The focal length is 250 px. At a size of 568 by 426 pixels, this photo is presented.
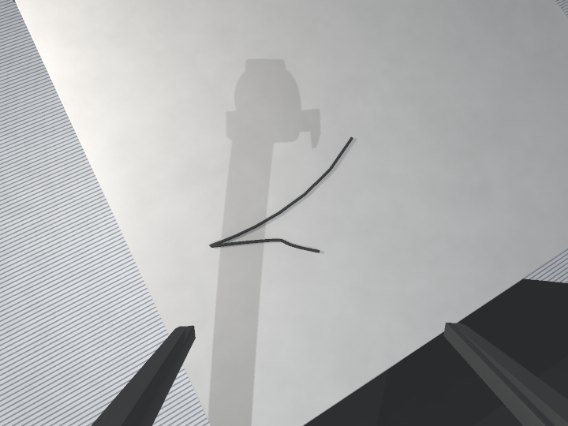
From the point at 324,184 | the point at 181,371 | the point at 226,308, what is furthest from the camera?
the point at 181,371

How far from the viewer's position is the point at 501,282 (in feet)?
1.21

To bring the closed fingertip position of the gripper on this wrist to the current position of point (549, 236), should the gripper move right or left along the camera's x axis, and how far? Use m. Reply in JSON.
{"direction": "right", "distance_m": 0.401}

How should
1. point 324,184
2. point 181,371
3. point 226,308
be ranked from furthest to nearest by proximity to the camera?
point 181,371 → point 324,184 → point 226,308

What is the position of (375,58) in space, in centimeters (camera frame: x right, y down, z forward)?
(15.1, -25.6, 41.5)

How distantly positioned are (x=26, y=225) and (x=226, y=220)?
1077mm

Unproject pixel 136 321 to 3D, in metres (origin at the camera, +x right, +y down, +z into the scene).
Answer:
(-0.548, 0.402, 0.924)

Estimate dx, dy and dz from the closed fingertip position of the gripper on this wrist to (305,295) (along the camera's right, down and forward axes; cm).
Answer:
(1.9, 7.6, 26.4)

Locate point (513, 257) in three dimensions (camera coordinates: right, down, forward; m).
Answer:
(0.347, 0.067, 0.378)

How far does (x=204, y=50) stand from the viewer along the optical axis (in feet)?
1.29

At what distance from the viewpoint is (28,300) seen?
90.8 cm

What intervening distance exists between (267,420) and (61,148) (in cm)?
122.8

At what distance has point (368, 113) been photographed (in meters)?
0.40

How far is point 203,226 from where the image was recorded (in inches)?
13.77

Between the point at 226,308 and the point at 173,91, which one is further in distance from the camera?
the point at 173,91

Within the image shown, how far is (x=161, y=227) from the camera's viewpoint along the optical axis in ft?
1.13

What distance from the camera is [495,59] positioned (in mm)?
433

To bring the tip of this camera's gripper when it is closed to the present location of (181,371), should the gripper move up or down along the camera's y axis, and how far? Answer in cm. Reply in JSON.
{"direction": "down", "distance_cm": 54.1}

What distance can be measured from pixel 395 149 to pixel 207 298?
1.167 feet

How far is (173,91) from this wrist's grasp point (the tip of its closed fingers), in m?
0.41

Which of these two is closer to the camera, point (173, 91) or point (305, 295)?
point (305, 295)

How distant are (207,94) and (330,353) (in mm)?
415

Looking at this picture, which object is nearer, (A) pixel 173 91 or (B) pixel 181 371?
(A) pixel 173 91

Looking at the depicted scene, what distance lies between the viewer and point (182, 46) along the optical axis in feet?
1.28

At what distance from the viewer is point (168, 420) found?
88.2 cm

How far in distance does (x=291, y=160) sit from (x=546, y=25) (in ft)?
1.77

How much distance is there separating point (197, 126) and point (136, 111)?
0.09m
